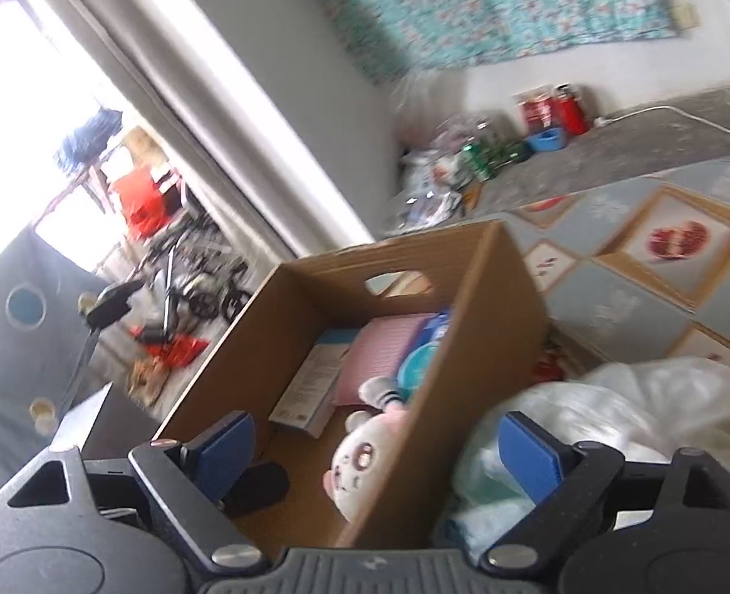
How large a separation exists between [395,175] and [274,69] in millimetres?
731

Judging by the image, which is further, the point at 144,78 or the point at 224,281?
the point at 224,281

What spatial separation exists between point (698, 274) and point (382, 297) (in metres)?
0.346

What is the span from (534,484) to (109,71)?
1924mm

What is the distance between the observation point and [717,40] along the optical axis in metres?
1.127

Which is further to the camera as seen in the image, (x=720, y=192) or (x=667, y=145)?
(x=667, y=145)

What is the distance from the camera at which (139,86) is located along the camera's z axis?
5.045 ft

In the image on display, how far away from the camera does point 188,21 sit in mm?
1380

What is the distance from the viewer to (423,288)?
0.485 meters

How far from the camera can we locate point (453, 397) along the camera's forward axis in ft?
1.011

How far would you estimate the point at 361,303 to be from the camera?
56.5 centimetres

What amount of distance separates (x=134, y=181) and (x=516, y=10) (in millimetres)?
2200

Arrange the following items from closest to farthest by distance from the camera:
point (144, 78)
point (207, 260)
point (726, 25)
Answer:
1. point (726, 25)
2. point (144, 78)
3. point (207, 260)

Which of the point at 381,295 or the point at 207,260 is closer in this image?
the point at 381,295

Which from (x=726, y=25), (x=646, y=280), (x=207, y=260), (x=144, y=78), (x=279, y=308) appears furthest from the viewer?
(x=207, y=260)

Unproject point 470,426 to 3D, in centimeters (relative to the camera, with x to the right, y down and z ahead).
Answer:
(7.6, 9.2, 31.9)

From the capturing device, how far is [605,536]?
0.183ft

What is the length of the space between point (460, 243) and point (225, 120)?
1537 millimetres

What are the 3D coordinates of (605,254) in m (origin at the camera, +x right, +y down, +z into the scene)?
(0.262, -0.049, 0.460)

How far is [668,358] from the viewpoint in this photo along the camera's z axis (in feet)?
1.078

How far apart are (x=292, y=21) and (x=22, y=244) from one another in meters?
1.905

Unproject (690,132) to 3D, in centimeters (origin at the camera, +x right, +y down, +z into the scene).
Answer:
(112.6, -59.0, 126.2)

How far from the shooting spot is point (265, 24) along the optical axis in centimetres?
155.4
